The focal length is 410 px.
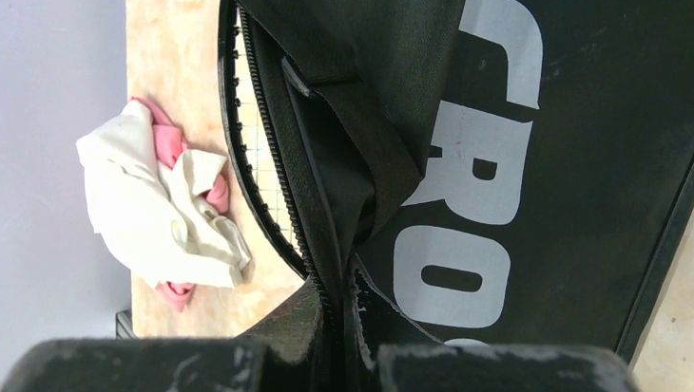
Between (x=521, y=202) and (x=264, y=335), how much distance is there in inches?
7.30

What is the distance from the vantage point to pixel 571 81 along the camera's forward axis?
20.3 cm

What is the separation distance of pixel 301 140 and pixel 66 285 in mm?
732

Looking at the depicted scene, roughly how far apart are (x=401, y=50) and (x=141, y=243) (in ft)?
1.364

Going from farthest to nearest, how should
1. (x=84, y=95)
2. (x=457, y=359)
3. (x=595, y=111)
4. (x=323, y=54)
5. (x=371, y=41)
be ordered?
(x=84, y=95) > (x=595, y=111) > (x=371, y=41) > (x=323, y=54) > (x=457, y=359)

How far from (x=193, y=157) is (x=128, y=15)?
28.5 cm

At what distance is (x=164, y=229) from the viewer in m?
0.435

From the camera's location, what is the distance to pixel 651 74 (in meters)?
0.184

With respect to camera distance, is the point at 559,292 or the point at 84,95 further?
the point at 84,95

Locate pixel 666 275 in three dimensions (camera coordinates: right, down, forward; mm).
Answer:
(147, 37, 185)

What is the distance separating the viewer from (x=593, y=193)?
0.204 metres

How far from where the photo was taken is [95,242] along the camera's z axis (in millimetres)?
680

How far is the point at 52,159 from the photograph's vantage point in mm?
602

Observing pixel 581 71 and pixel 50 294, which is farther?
pixel 50 294

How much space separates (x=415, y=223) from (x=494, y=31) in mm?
107

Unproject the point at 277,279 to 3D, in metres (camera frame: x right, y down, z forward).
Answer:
(-0.067, 0.081, 0.395)

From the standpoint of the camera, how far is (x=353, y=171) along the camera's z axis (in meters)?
0.127

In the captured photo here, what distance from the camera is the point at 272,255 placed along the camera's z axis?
0.396 meters

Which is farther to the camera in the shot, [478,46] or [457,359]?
[478,46]

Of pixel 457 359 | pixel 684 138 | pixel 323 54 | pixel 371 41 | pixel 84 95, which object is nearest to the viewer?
pixel 457 359

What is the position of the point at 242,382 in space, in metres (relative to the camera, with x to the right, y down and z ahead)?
(-0.008, 0.015, 0.032)

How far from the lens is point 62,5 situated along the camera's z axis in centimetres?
55.6

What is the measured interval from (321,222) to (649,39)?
0.179 meters
